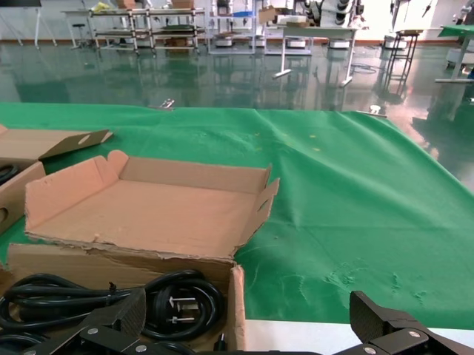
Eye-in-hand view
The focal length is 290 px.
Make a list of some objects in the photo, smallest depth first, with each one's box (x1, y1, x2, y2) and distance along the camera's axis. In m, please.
- black power cable: [0, 270, 224, 341]; 0.231 m
- small cardboard box: [0, 244, 245, 351]; 0.281 m
- open cardboard box: [25, 151, 279, 350]; 0.336 m
- black power cable: [0, 164, 19, 186]; 0.391 m
- small cardboard box: [0, 125, 112, 234]; 0.500 m
- white folding table: [273, 27, 358, 87]; 2.487 m
- small cardboard box: [258, 5, 276, 24]; 2.891 m
- wooden stool: [388, 30, 423, 75]; 3.474 m
- metal rack cart: [149, 8, 204, 53]; 4.350 m
- metal rack cart: [90, 9, 155, 55]; 4.363 m
- metal rack cart: [205, 0, 257, 55]; 4.365 m
- white folding table: [61, 10, 90, 49]; 4.762 m

